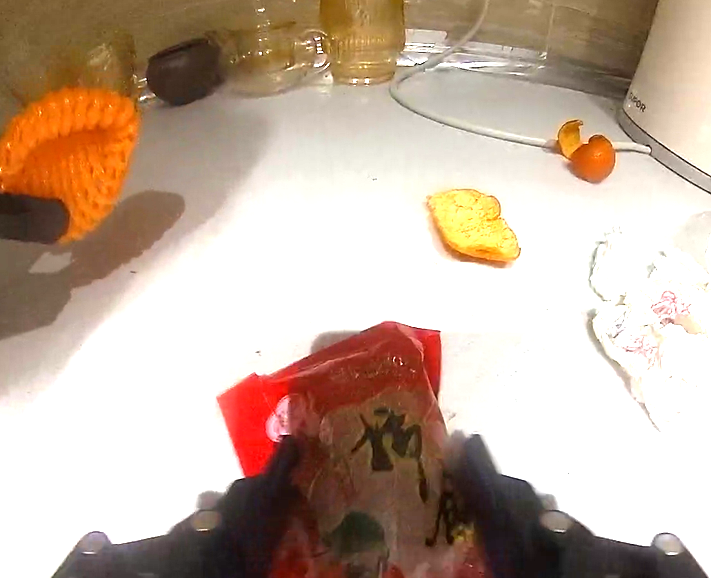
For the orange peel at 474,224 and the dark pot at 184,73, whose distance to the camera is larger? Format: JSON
{"result": "dark pot"}
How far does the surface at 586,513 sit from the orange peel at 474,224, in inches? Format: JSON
{"result_in": 5.1}
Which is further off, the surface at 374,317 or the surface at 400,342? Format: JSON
{"result": "surface at 374,317"}
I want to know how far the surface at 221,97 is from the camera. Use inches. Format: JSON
{"result_in": 13.4}
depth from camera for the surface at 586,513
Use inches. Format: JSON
{"result_in": 3.9}
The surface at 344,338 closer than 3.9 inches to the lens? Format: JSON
{"result": false}
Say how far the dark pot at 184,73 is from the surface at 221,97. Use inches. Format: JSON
{"result_in": 1.8}
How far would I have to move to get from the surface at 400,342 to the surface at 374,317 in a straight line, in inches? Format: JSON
{"result_in": 1.1}
